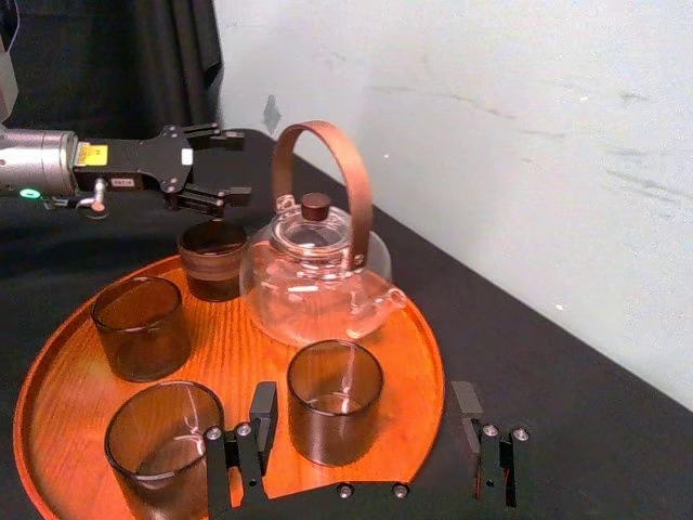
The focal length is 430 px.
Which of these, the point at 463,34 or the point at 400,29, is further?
the point at 400,29

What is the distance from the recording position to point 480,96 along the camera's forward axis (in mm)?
436

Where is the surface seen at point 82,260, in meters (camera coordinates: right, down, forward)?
(-0.304, -0.007, 0.483)

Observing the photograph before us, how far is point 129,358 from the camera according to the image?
1.060 feet

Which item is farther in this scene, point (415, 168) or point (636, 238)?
point (415, 168)

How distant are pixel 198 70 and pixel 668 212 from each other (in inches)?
37.04

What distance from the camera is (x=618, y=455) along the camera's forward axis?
0.314 meters

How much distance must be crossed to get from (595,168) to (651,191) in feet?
0.156

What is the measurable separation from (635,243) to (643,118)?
0.101m

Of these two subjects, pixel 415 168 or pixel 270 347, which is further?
pixel 415 168

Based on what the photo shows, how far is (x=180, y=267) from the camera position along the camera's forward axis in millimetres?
472

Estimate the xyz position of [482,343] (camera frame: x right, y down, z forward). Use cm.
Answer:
(12.7, 7.3, 40.4)

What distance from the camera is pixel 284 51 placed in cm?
72.4

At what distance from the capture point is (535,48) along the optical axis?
37.5 cm

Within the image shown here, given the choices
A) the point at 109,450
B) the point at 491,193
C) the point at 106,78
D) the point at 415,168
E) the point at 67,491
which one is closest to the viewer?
the point at 109,450

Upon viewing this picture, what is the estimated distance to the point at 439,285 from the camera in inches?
18.82

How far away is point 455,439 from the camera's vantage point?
31.8 cm

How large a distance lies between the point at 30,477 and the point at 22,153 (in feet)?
0.819

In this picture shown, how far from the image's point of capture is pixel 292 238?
0.365 meters

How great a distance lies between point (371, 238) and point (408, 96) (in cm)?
22.8

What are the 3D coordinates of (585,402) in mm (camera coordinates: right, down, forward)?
(197, 113, 353)

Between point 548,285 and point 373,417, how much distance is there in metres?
0.257

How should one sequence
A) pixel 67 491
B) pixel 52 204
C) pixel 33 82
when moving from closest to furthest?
1. pixel 67 491
2. pixel 52 204
3. pixel 33 82
